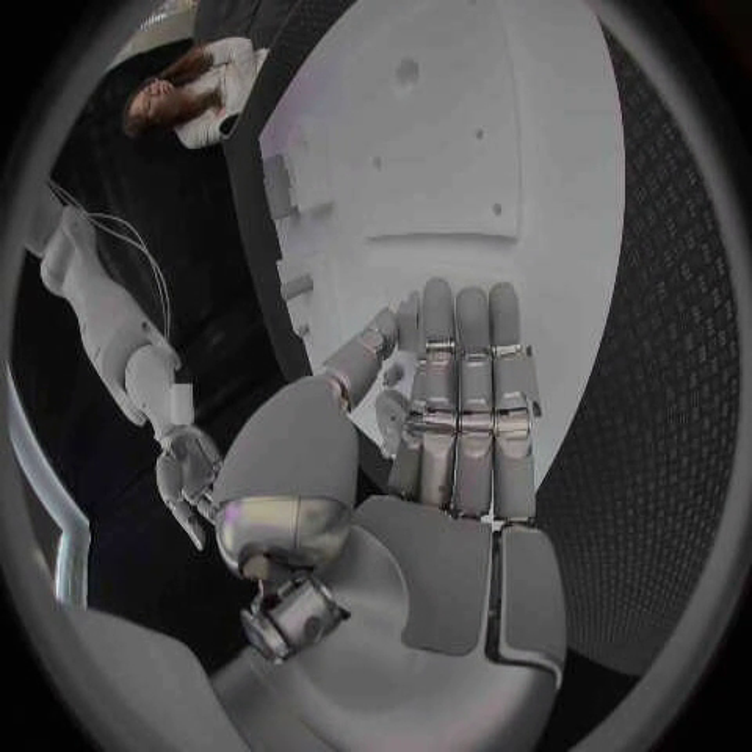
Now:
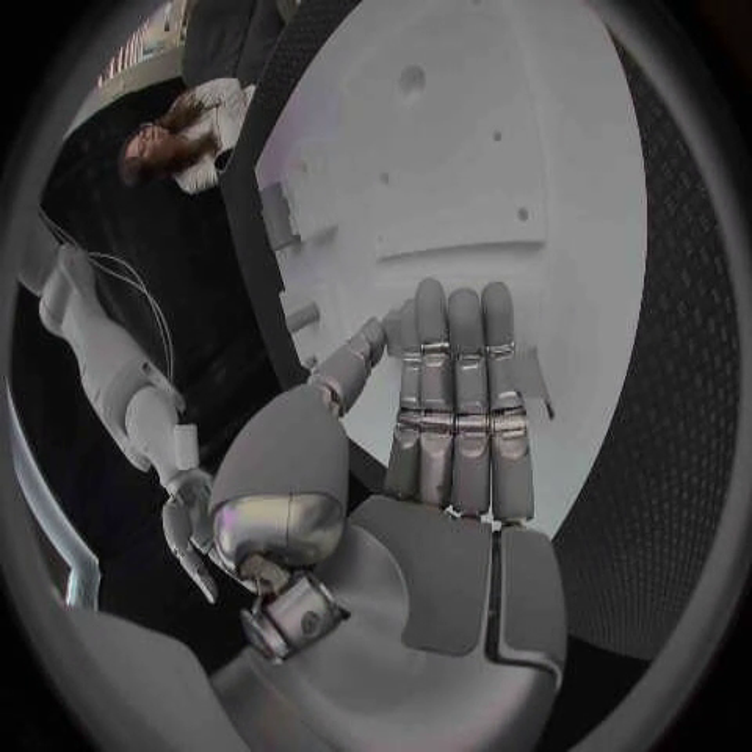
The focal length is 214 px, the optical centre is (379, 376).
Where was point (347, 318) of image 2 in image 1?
[338, 291]
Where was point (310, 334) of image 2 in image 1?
[304, 303]
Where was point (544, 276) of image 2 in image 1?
[516, 269]
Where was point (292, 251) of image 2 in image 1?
[290, 222]
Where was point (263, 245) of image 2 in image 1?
[264, 213]
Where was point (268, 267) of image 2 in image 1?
[268, 234]
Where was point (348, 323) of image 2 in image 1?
[339, 295]
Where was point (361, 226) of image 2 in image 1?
[354, 205]
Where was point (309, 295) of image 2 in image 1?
[304, 266]
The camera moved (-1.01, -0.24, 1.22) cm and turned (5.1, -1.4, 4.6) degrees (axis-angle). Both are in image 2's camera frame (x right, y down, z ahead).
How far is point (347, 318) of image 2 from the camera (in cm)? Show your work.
Match in image 1: (338, 291)
Lens distortion: too large to triangulate
Depth by eye ≈ 20.6 cm
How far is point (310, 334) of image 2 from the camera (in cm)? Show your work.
Match in image 1: (304, 303)
Lens distortion: too large to triangulate
Depth by eye ≈ 25.6 cm
